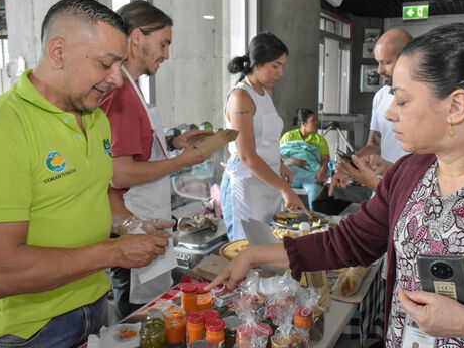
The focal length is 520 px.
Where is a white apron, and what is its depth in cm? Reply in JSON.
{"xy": [150, 202], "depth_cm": 169.3}
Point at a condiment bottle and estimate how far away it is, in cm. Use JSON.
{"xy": [174, 325], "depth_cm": 125.3}
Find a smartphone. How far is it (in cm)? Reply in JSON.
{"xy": [445, 276], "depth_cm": 100.4}
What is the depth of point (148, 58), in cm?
164.0
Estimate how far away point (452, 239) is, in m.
1.042
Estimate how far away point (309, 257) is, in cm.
130.5
